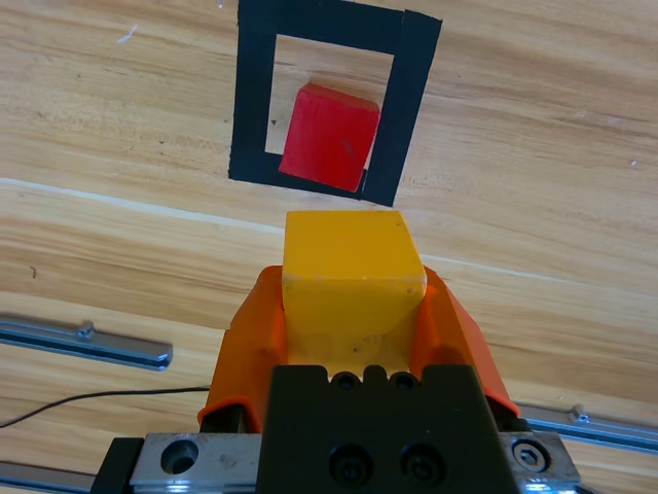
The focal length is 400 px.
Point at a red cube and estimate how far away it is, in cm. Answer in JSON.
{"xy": [332, 131], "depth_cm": 18.9}
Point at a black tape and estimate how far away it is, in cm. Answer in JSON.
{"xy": [407, 35], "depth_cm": 20.5}
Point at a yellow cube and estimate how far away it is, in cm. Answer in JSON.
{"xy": [355, 280], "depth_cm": 11.5}
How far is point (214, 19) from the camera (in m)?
0.206
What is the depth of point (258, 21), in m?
0.206
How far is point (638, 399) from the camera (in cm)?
31.2
